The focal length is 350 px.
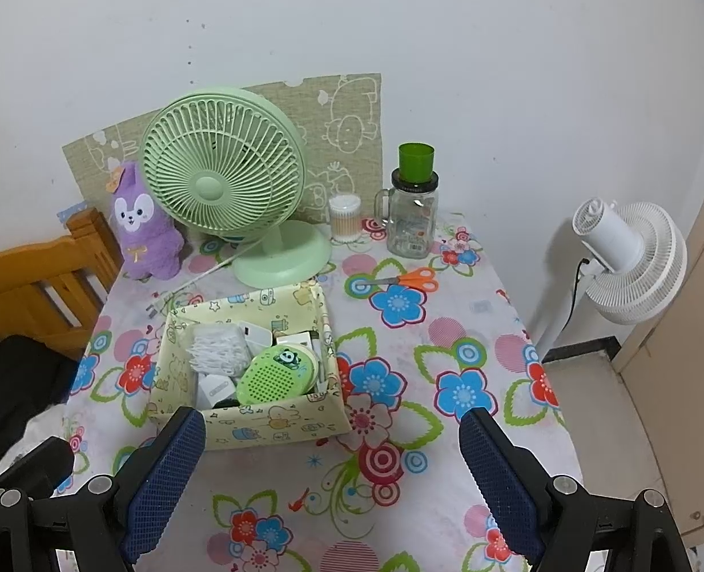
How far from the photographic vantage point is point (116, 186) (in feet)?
1.658

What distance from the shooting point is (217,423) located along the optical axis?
300 millimetres

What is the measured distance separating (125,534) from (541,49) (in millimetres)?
764

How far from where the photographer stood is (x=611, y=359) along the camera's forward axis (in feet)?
3.903

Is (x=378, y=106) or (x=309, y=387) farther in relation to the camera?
(x=378, y=106)

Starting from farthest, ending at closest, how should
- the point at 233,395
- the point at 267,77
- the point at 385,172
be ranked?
the point at 385,172, the point at 267,77, the point at 233,395

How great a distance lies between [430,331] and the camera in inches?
18.66

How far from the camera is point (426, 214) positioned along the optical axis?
523 mm

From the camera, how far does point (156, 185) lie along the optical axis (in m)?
0.379

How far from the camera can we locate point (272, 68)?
0.472 meters

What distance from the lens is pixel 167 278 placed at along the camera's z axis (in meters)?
0.587

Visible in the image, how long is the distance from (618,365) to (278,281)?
55.40 inches

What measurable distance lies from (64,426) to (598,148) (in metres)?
1.150

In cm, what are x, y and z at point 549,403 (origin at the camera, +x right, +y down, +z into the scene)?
(25.5, 14.3, 37.9)

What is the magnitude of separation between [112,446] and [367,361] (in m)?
0.368

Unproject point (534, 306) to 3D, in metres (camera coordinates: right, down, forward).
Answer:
(0.544, 0.050, 0.945)

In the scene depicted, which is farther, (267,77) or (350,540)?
(267,77)
